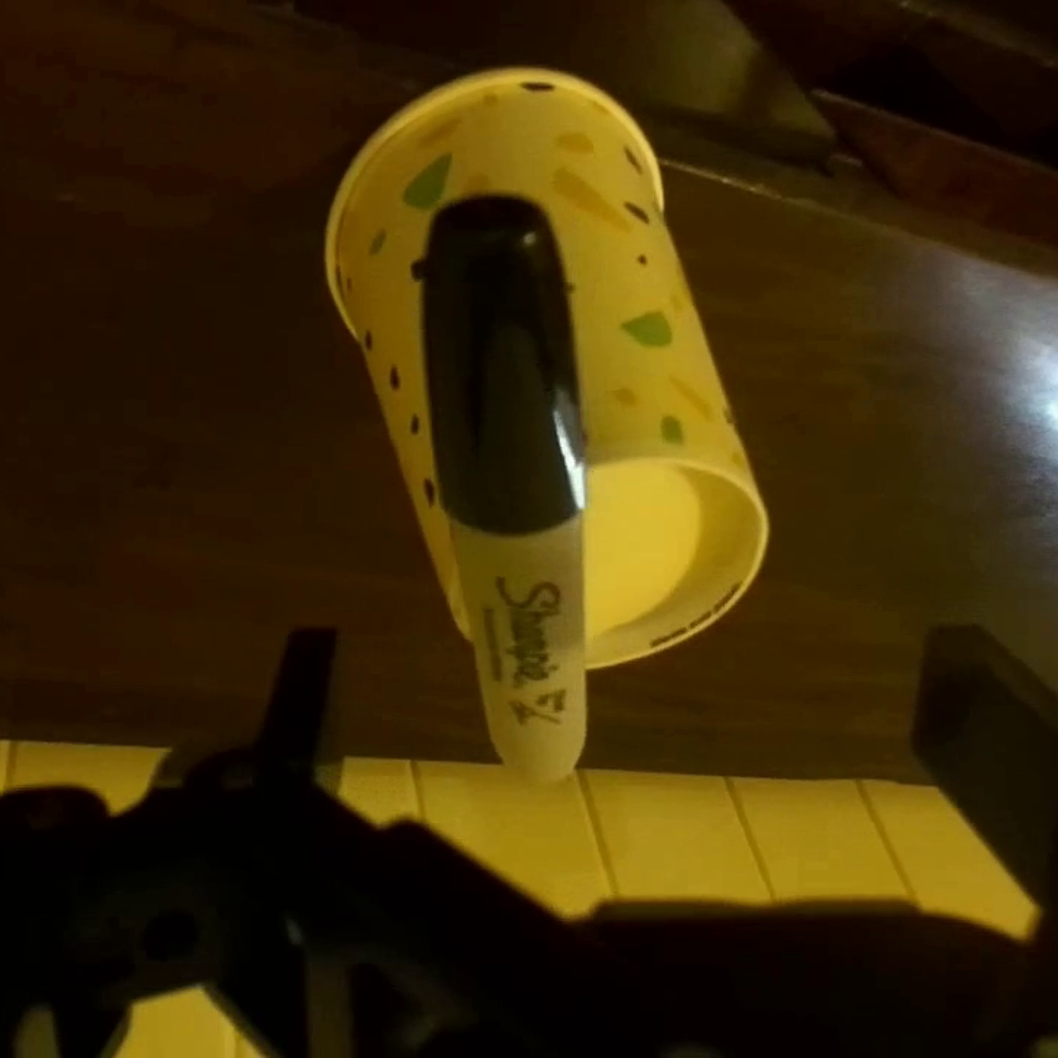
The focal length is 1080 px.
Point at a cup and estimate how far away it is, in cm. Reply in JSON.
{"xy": [612, 346], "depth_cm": 19.0}
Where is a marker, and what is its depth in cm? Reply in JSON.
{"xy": [506, 469], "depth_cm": 15.2}
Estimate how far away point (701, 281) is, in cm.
28.8
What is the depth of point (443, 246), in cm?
13.0
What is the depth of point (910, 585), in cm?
41.5
